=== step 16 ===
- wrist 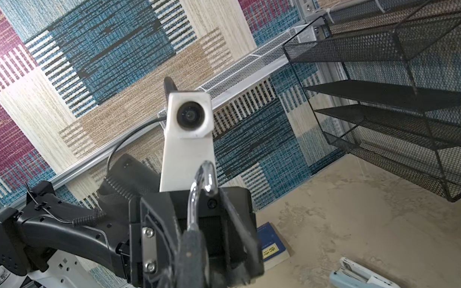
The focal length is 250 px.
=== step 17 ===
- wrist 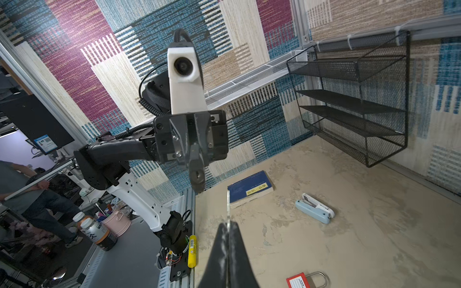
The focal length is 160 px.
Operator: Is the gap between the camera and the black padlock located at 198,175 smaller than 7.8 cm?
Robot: no
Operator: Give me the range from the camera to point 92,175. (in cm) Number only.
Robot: 40.7
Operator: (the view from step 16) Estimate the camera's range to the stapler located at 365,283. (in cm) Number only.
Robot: 47.2
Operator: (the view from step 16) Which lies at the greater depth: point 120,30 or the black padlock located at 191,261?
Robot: point 120,30
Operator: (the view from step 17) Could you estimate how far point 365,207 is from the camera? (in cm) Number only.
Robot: 46.1
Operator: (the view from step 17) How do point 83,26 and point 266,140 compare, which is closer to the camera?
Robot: point 83,26
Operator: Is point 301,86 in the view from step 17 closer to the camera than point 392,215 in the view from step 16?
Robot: no
